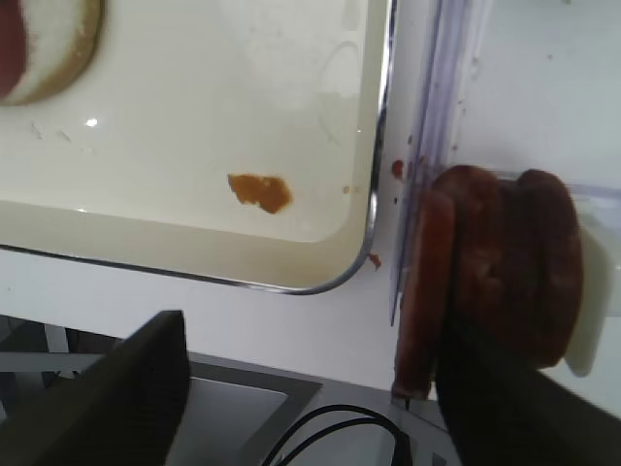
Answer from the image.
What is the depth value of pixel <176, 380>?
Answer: 11.0 centimetres
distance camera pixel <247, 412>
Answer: 44.7 centimetres
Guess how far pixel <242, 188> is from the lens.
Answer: 19.1 centimetres
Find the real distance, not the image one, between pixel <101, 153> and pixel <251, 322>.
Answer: 9.9 centimetres
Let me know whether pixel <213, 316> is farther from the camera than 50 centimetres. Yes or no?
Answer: no
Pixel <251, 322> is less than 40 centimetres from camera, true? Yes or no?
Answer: yes
